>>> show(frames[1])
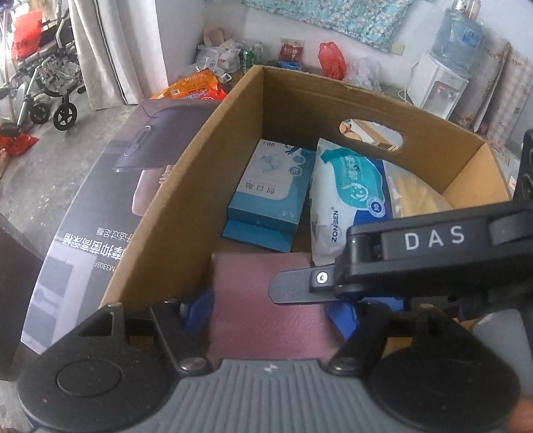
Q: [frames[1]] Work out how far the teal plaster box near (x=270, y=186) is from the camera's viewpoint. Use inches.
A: approximately 10.2 inches
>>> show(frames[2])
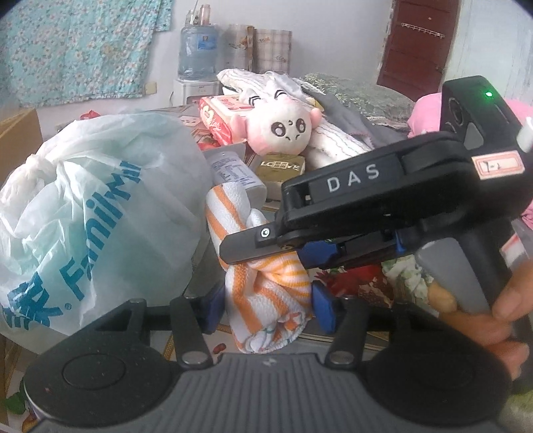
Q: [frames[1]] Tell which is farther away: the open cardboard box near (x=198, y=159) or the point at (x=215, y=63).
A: the point at (x=215, y=63)
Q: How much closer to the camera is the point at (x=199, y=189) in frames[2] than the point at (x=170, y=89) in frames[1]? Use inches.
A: 35.3 inches
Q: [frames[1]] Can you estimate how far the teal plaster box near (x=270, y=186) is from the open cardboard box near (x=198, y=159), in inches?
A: approximately 4.1 inches
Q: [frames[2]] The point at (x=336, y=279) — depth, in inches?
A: approximately 8.0 inches
